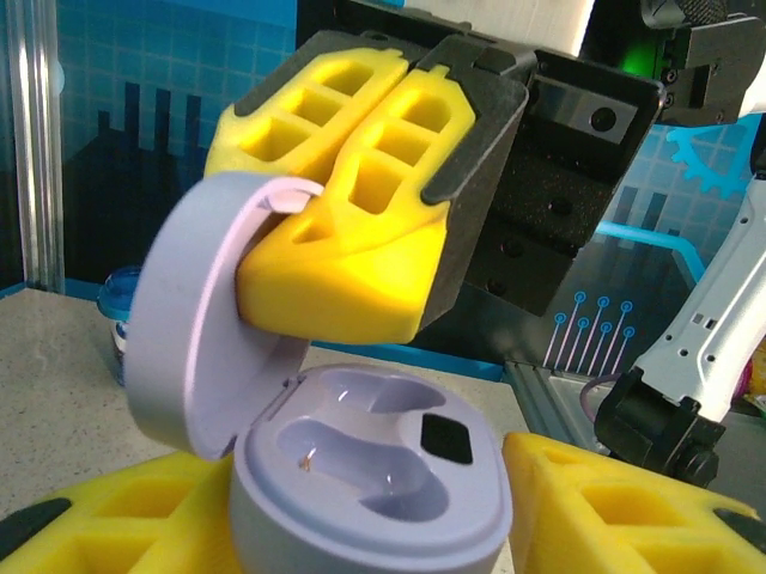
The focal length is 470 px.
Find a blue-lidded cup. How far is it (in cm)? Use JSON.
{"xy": [115, 293], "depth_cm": 46.1}
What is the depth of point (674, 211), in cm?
65.2
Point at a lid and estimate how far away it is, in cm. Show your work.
Location: (195, 411)
Endpoints: (205, 457), (236, 173)
Apparent size = √((236 - 205)² + (457 - 173)²) = 286 px
Actual size ≈ 3.9 cm
Depth = focal length × actual size / apparent size = 470 × 3.9 / 286 = 6.4 cm
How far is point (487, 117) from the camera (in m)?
0.091
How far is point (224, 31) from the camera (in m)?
0.607
